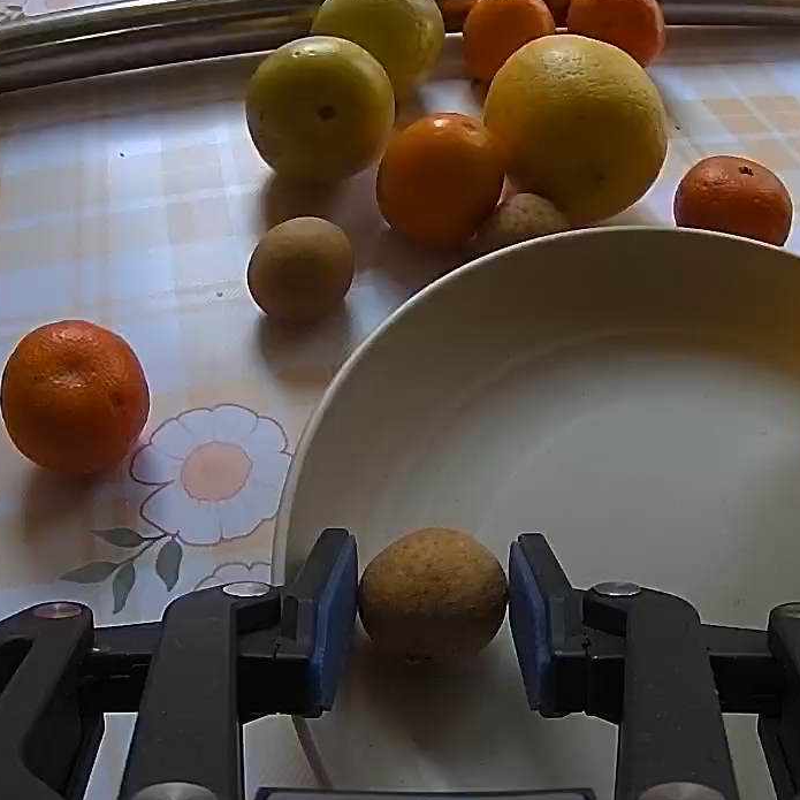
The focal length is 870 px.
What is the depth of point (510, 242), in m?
0.24
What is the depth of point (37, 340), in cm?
18.3
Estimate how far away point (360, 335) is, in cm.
23.2
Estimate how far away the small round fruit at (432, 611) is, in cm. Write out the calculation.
Real span ≈ 2.3 cm
Endpoints: (432, 527), (432, 660)
Apparent span = 660 - 527 = 133 px
Distance from the camera = focal length * real span / apparent span = 870 * 2.3 / 133 = 15.0 cm
